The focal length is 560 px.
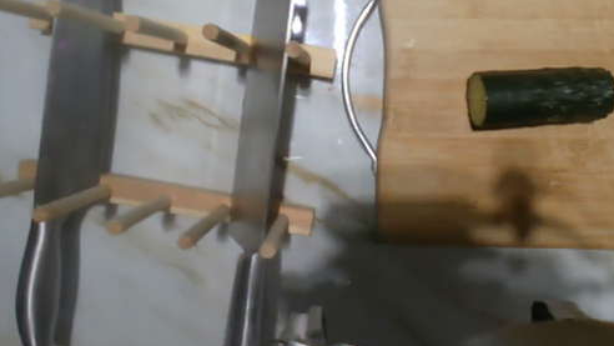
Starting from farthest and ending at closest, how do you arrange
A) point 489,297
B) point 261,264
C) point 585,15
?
point 489,297 > point 585,15 > point 261,264

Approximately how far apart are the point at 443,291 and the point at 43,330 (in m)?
0.285

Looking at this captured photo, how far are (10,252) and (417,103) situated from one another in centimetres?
32.0

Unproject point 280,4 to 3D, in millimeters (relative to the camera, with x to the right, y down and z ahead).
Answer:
(-15, -96, 325)

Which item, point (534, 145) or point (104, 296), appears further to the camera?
point (104, 296)

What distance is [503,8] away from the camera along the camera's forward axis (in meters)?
0.378

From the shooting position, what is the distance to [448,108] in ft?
1.270

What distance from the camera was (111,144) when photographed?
1.376 feet

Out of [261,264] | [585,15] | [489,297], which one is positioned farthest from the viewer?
[489,297]

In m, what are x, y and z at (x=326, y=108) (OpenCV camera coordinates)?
(0.014, -0.047, 0.409)

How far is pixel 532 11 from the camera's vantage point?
1.237 feet

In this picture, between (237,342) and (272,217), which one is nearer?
(237,342)

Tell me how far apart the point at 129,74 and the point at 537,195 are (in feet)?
0.989

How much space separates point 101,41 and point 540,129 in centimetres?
30.1

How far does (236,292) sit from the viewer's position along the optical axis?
1.113 feet

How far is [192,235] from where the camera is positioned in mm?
317

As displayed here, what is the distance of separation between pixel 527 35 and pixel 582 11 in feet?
0.127

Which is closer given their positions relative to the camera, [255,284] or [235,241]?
[255,284]

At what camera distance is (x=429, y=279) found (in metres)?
0.418

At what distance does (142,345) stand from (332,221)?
0.575ft

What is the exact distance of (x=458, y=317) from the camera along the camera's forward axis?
0.420 meters

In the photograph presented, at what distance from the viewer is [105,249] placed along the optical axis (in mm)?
429

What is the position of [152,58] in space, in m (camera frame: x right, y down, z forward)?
(-0.110, -0.082, 0.410)
